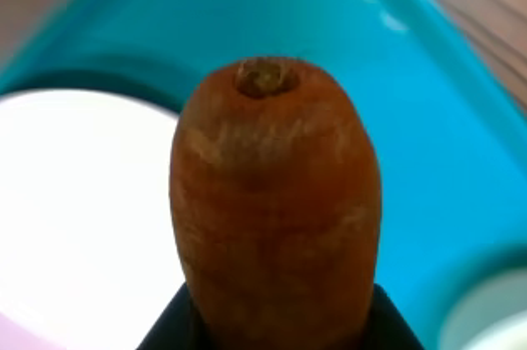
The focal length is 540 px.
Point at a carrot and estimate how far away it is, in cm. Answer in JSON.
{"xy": [274, 175], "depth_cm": 6.8}
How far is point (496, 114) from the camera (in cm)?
26.4
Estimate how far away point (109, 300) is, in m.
0.312
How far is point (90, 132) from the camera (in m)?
0.265
